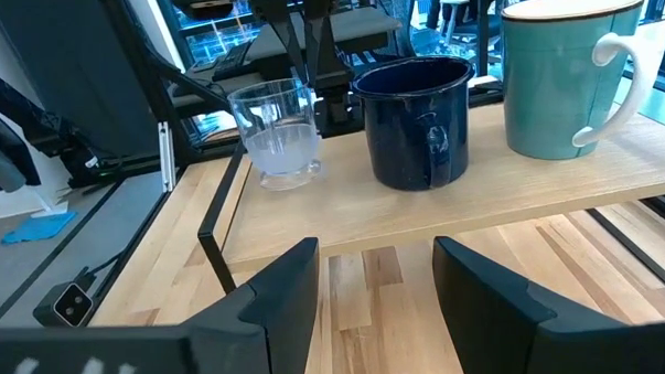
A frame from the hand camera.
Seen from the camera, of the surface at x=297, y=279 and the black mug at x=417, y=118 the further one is the black mug at x=417, y=118.
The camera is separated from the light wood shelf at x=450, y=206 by 11 inches.
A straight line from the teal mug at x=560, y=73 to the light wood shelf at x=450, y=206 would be 5 inches long.
